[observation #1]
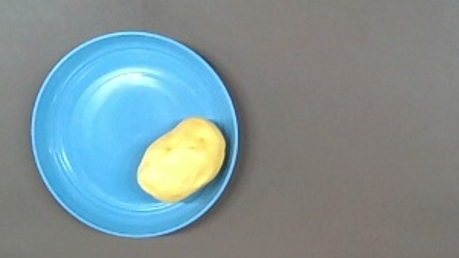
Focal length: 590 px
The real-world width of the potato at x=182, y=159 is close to 0.06 m.
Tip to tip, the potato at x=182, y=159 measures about 0.09 m.
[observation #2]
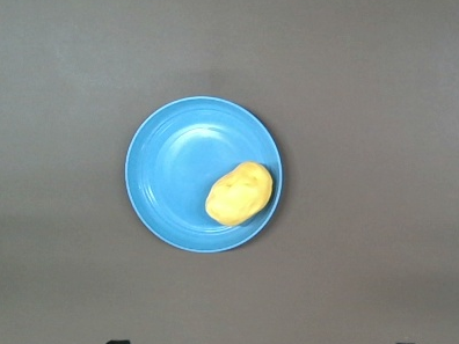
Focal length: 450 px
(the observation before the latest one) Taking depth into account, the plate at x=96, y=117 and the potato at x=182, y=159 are 0.11 m apart.
